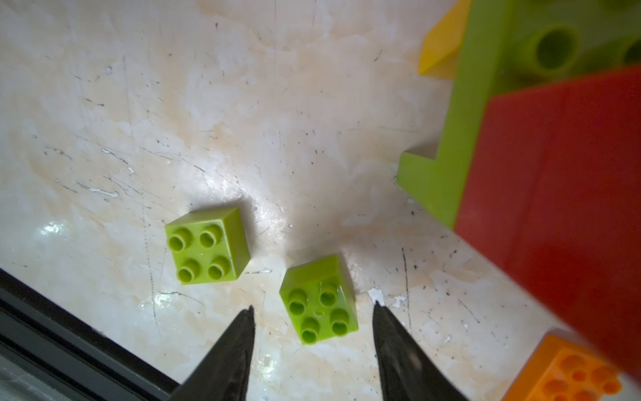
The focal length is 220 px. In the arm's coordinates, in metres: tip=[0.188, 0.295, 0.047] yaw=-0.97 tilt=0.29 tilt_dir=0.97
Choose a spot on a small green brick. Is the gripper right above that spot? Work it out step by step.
Small green brick: at (205, 236)
Where the gripper would land: (317, 298)
Offset right in the image ≈ -0.055 m
Offset up in the image ≈ 0.028 m
Image right, in the arm's axes = (cos(yaw), sin(yaw)) = (cos(-0.97), sin(-0.97)) = (0.565, -0.825)
Image up, in the arm's axes = (-sin(yaw), cos(yaw)) = (0.825, 0.565)
Move = offset right × image right + offset up × image up = -0.055 × (0.565, -0.825) + 0.028 × (0.825, 0.565) = (-0.008, 0.061) m
New position = tip + move = (0.188, 0.295) + (-0.008, 0.061) = (0.180, 0.356) m
Length of the move = √((-0.008)² + 0.061²) = 0.062 m
Lined up (within 0.02 m)? 0.062 ≥ 0.02, so no
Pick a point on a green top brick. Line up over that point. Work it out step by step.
Green top brick: at (530, 42)
Where the gripper would land: (317, 298)
Offset right in the image ≈ 0.048 m
Offset up in the image ≈ 0.087 m
Image right, in the arm's axes = (cos(yaw), sin(yaw)) = (cos(-0.97), sin(-0.97)) = (0.565, -0.825)
Image up, in the arm's axes = (-sin(yaw), cos(yaw)) = (0.825, 0.565)
Move = offset right × image right + offset up × image up = 0.048 × (0.565, -0.825) + 0.087 × (0.825, 0.565) = (0.099, 0.010) m
New position = tip + move = (0.188, 0.295) + (0.099, 0.010) = (0.287, 0.305) m
Length of the move = √(0.099² + 0.010²) = 0.100 m
Lined up to begin with (within 0.02 m)? 0.100 ≥ 0.02, so no
